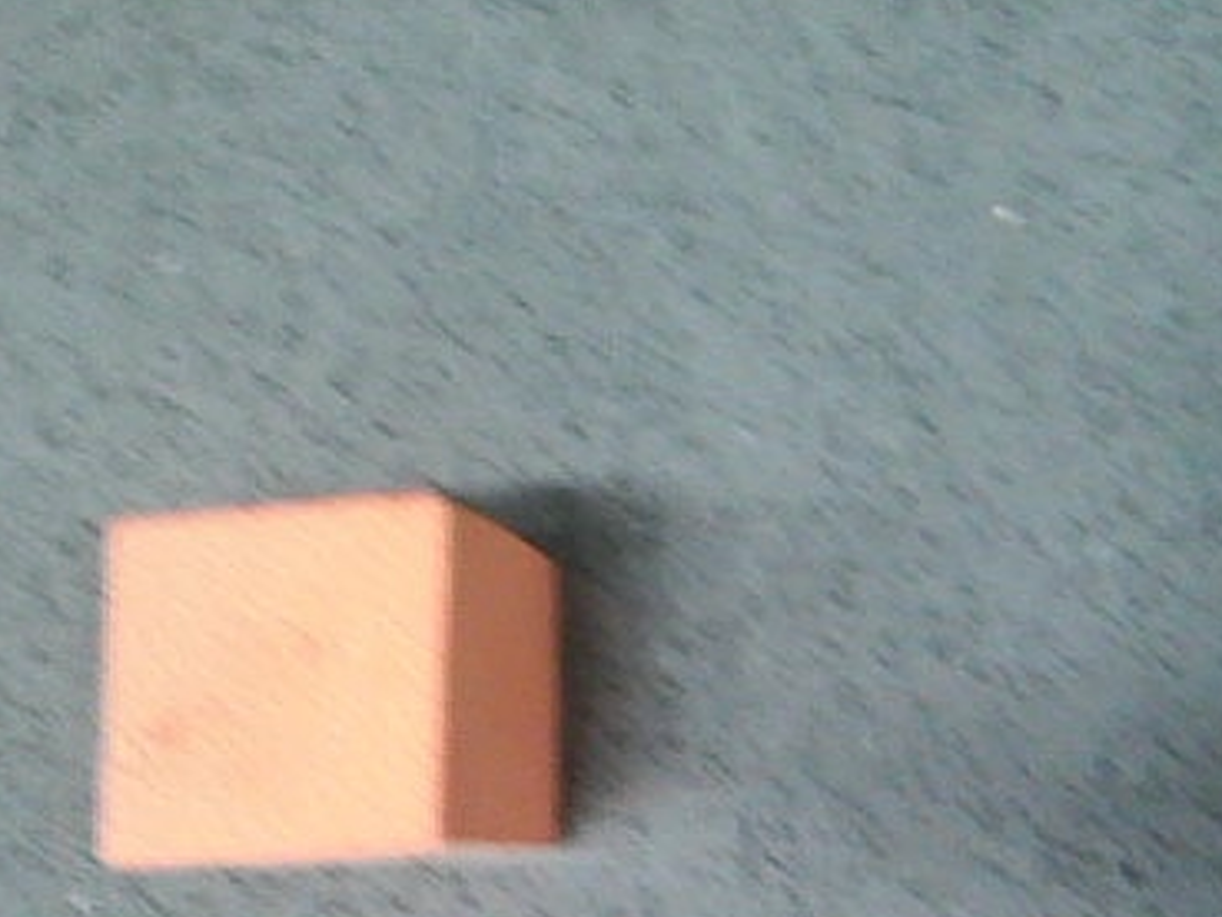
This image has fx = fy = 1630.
the orange cube @ [330, 669]_width (cm): 8.1
the orange cube @ [330, 669] z-depth (cm): 26.9
